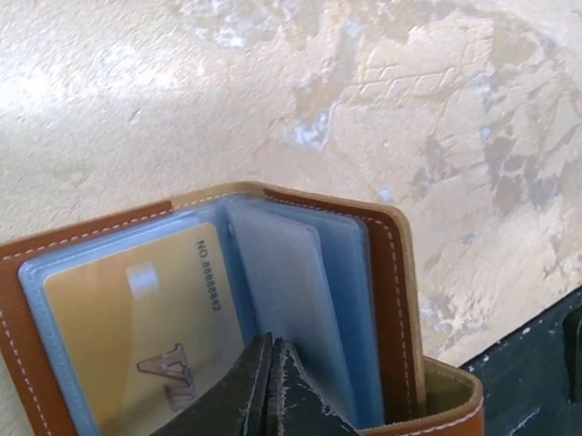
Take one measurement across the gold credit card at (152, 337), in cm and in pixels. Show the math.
True size ≈ 5.2 cm
Edges: (72, 365), (234, 309)
Size in the image = √((234 − 72)² + (365 − 309)²) = 171 px
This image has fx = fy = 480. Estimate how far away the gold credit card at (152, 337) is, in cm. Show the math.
Distance = focal length × true size / size in the image = 480 × 5.2 / 171 = 14.6 cm
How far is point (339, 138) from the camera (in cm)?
18.9
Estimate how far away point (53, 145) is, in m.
0.132
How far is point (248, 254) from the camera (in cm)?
15.3
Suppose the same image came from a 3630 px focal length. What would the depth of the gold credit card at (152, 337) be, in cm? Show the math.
Distance = focal length × true size / size in the image = 3630 × 5.2 / 171 = 110.4 cm
